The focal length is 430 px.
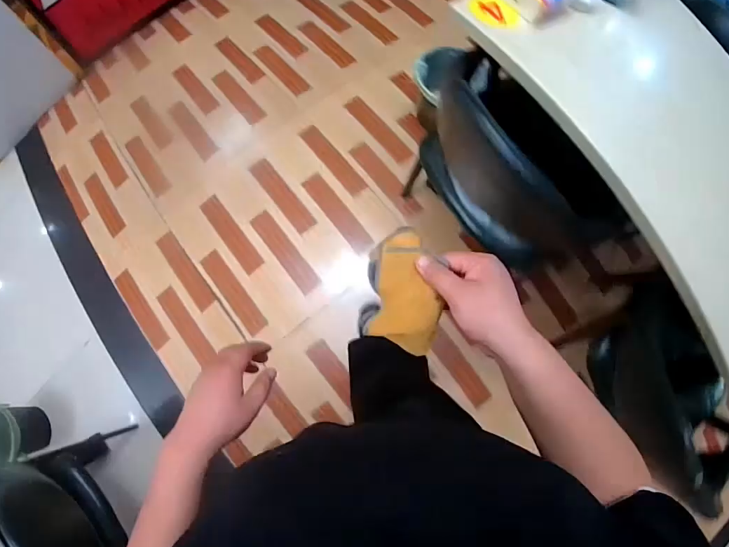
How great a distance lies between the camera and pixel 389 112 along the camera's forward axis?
143.8cm

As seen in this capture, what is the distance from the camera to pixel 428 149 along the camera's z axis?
3.336ft

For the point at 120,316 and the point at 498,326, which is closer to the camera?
the point at 498,326

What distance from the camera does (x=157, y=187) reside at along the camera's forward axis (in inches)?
56.62

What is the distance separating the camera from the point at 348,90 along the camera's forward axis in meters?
1.470

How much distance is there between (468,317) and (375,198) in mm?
1066

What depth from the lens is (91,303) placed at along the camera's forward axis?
2.217 metres

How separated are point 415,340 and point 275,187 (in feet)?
3.561

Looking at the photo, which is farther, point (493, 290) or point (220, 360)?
point (220, 360)

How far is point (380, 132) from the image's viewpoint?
1438mm

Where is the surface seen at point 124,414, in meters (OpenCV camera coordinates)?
(-0.837, 0.469, 1.273)

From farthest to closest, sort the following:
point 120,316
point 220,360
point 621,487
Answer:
point 120,316
point 220,360
point 621,487

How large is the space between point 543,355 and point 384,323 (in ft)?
0.499

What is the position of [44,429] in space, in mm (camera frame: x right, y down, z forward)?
(-1248, 565, 1254)

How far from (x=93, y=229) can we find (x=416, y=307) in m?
1.480

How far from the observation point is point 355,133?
4.719 feet

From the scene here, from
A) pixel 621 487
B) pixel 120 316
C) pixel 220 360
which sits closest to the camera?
pixel 621 487

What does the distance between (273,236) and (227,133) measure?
17.23 inches

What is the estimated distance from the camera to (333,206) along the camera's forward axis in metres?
1.381

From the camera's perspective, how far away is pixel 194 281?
1355mm

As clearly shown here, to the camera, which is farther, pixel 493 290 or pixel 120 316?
pixel 120 316

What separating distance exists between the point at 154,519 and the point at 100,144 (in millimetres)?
1641

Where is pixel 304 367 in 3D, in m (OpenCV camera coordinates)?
(-0.186, 0.289, 1.298)
